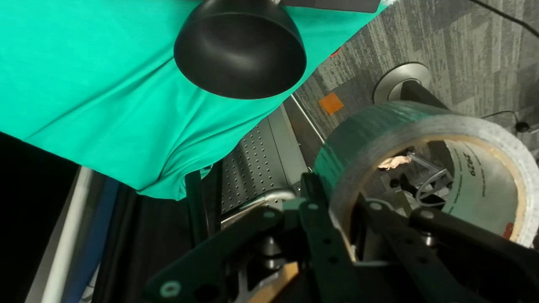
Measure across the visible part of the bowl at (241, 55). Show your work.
True size ≈ 15.7 cm
Opposite edges: (174, 49), (304, 49)
Size in pixels = 304 − 174 = 130 px
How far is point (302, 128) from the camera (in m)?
1.743
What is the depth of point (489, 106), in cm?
210.2
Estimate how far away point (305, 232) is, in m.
0.103
